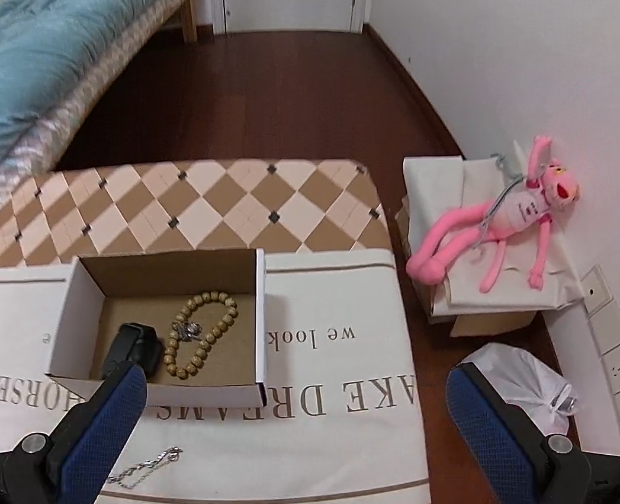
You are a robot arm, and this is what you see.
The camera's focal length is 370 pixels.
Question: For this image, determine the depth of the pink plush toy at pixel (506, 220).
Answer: roughly 72.1 centimeters

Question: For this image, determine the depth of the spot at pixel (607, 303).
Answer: roughly 54.8 centimeters

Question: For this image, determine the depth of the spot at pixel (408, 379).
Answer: roughly 31.6 centimeters

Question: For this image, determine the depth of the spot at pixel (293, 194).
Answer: roughly 44.8 centimeters

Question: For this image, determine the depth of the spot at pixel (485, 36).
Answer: roughly 86.8 centimeters

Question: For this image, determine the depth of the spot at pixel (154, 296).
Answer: roughly 34.7 centimeters

